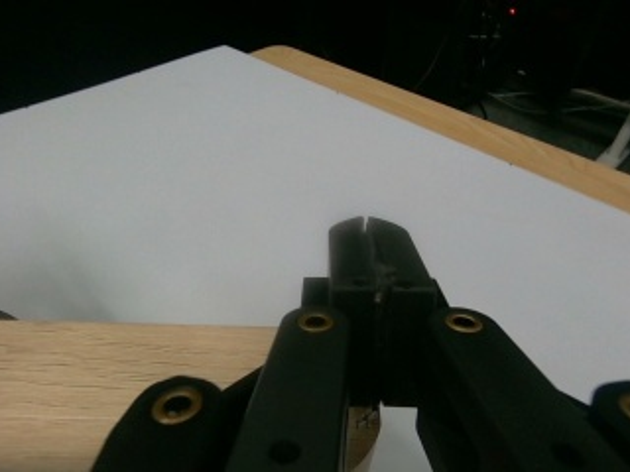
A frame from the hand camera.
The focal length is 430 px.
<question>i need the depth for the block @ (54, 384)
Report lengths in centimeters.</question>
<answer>10.3 cm</answer>
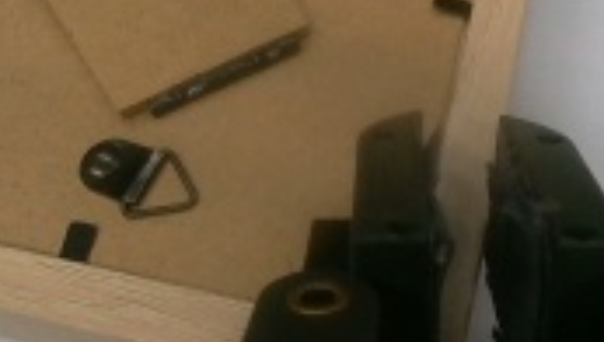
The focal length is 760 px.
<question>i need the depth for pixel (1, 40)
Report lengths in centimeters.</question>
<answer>13.9 cm</answer>
